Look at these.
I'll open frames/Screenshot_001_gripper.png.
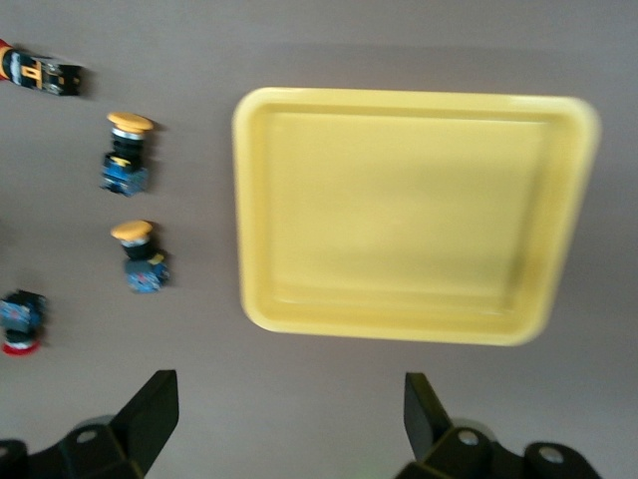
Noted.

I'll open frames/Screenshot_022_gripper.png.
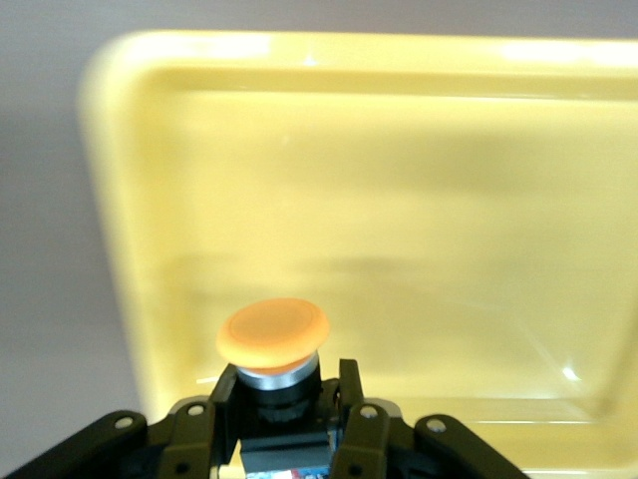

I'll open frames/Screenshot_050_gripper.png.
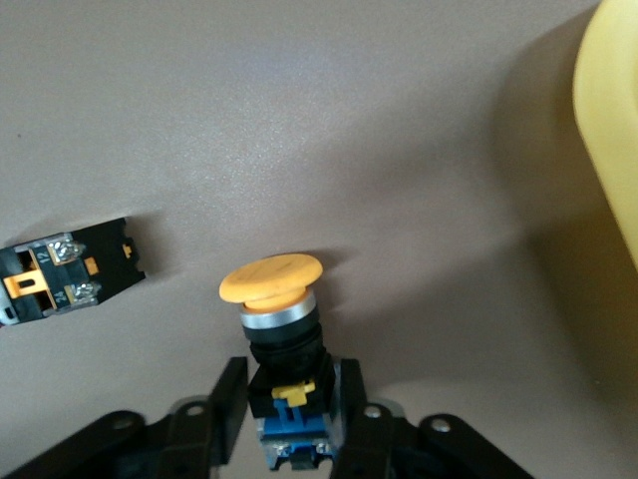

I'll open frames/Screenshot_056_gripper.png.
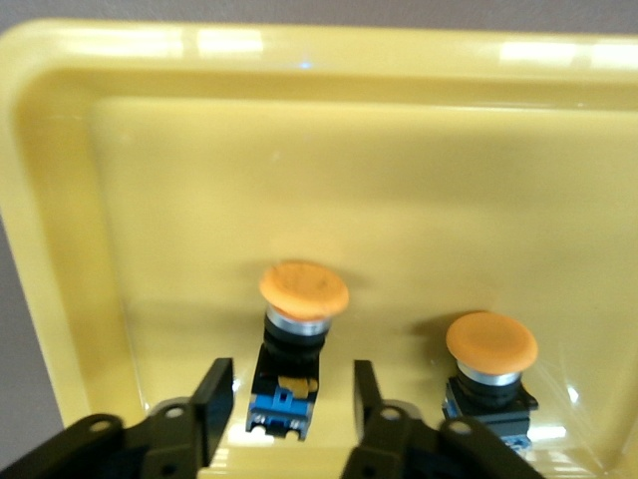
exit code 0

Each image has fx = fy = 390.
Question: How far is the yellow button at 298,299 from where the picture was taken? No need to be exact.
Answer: Around 17 cm

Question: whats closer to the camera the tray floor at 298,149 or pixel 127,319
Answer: The tray floor at 298,149

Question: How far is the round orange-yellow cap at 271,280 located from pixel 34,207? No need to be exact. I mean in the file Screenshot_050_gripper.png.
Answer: Around 13 cm

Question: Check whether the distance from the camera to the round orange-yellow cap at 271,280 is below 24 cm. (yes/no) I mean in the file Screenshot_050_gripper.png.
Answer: Yes

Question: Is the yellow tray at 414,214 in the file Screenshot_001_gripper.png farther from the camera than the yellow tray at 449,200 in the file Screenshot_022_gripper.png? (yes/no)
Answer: Yes

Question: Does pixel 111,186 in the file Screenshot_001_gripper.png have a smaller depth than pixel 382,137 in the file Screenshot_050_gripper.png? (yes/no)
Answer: No

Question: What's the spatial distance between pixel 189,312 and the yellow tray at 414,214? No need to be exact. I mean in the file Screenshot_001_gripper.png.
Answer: Around 30 cm

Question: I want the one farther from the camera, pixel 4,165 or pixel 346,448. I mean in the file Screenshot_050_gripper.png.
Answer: Pixel 4,165

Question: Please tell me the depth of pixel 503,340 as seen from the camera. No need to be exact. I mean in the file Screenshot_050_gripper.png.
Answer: Around 16 cm

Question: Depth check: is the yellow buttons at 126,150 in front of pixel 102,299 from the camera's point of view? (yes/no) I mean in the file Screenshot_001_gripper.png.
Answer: Yes

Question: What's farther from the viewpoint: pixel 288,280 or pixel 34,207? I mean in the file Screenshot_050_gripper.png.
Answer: Pixel 34,207

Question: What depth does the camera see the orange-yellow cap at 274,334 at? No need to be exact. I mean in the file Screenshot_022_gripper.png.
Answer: Around 14 cm

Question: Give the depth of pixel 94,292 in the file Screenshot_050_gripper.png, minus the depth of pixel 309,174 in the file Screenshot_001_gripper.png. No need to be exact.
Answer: -26 cm

